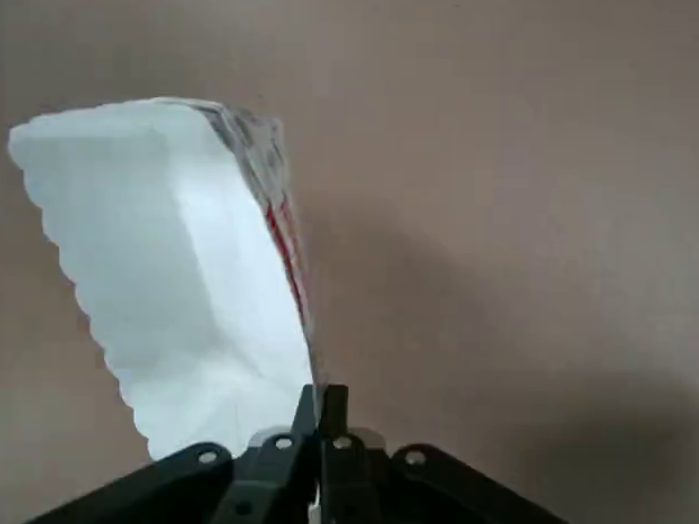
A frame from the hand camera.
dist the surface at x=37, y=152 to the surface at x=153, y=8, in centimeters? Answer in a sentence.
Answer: It comes to 19.5 cm.
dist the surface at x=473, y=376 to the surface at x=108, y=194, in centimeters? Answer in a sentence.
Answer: It comes to 25.1 cm.
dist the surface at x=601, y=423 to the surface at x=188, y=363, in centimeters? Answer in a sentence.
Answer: It comes to 27.9 cm.
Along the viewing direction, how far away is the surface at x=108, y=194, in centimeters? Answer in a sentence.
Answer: It's 12.7 cm away.
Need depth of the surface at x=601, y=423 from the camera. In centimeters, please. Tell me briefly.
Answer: 29.6 cm, roughly.
